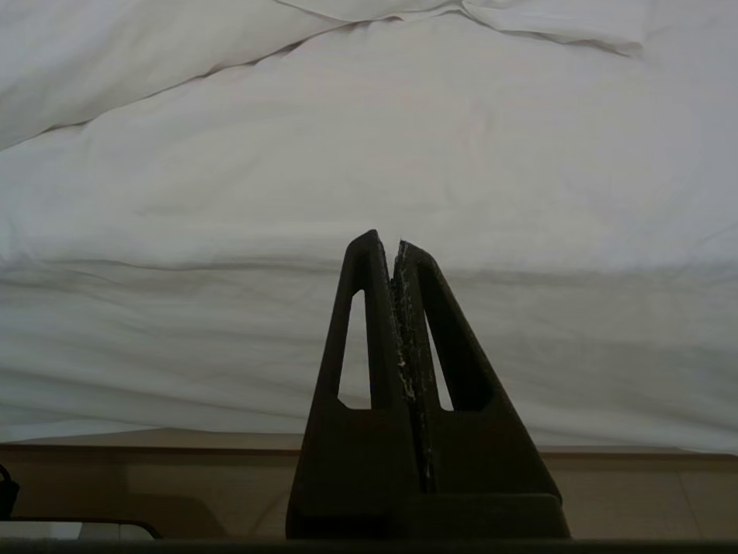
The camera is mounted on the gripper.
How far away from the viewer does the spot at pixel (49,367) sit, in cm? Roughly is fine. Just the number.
38
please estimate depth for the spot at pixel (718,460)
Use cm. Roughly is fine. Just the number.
75
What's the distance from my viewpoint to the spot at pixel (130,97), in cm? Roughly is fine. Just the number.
35
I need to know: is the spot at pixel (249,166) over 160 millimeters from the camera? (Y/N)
Y
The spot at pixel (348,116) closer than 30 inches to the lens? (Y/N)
Y
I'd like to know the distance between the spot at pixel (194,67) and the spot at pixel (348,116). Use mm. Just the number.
124
